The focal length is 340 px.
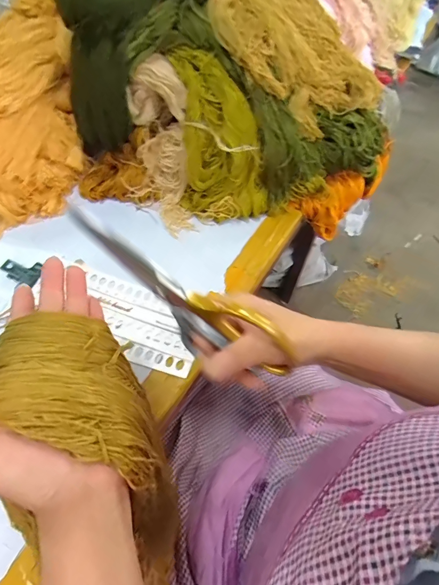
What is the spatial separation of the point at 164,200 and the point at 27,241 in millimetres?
211

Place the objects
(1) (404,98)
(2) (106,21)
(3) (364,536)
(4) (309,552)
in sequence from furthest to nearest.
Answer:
(1) (404,98) → (2) (106,21) → (4) (309,552) → (3) (364,536)

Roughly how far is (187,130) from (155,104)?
7.7cm

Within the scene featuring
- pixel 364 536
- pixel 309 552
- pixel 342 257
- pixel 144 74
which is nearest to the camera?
pixel 364 536

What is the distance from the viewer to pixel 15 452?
0.204m

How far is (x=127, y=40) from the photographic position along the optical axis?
417 millimetres

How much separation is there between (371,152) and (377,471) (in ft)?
1.390

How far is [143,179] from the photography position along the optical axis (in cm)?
52.4

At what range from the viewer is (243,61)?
1.345 ft

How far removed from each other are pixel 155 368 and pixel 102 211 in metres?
0.270

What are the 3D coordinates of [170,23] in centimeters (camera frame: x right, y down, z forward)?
(-6.1, -33.5, 42.8)

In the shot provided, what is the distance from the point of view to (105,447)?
0.220m

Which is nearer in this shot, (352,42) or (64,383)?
(64,383)

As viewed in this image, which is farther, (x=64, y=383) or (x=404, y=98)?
(x=404, y=98)

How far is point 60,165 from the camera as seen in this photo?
0.533m

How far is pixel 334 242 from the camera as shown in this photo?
1.264m

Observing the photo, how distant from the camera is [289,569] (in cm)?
21.0

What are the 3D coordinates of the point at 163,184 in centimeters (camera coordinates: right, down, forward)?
(-8.7, -16.8, 53.1)

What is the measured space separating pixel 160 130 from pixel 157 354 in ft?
1.069

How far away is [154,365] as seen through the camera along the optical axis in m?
0.407

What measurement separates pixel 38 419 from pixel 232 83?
424 mm

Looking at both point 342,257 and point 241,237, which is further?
point 342,257

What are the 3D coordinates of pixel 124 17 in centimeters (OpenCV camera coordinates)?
(-10.8, -31.4, 39.2)
